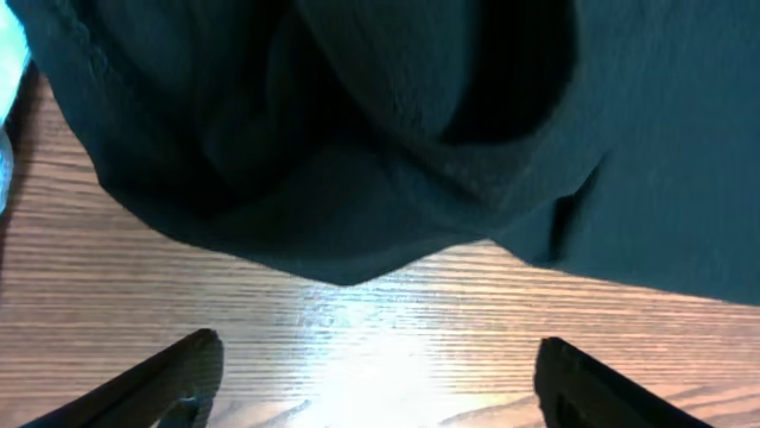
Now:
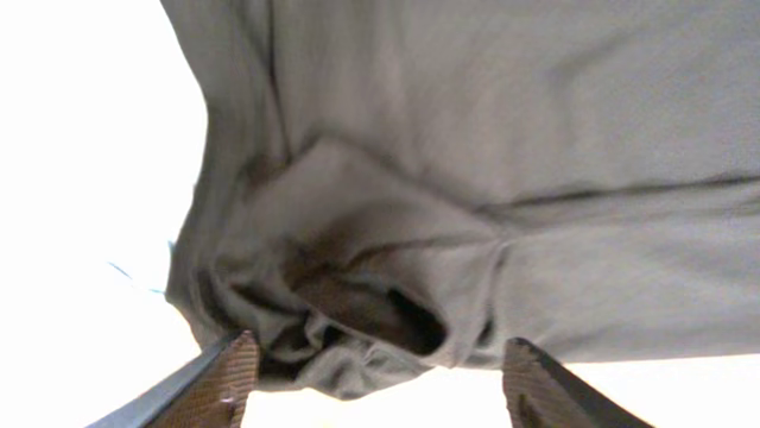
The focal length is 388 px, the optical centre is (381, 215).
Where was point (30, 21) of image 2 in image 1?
out of view
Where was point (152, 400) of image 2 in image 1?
on the gripper
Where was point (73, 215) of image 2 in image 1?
out of view
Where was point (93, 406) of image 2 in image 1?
out of view
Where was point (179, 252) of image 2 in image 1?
out of view
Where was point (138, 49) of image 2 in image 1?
out of view
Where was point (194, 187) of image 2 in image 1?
out of view
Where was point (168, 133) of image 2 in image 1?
out of view
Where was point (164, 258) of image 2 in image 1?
out of view
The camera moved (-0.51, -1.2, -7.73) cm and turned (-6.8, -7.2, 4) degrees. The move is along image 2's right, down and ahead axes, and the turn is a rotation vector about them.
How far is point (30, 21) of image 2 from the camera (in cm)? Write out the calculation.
In image 1: out of view, so can't triangulate
Estimated depth ≈ 16.6 cm
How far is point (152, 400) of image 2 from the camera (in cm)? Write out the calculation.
In image 1: it moves with the camera, so can't triangulate
Estimated depth ≈ 6.1 cm
